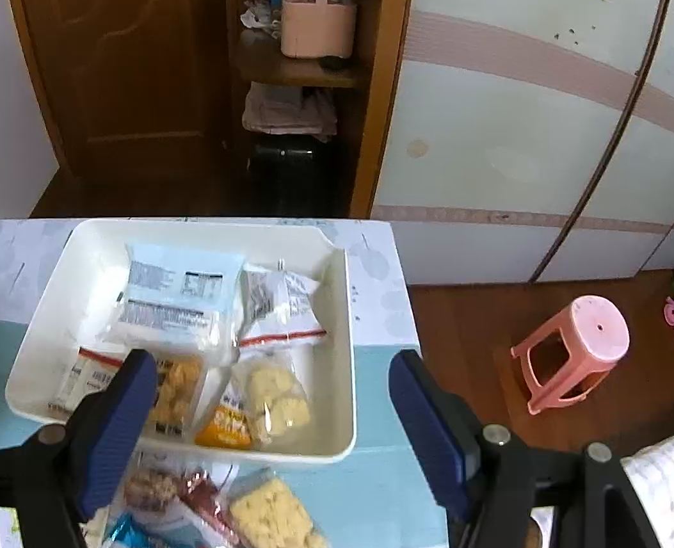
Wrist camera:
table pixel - column 375, row 502
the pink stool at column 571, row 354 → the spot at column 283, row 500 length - 963 millimeters
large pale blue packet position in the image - column 178, row 299
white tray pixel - column 339, row 424
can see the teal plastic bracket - N
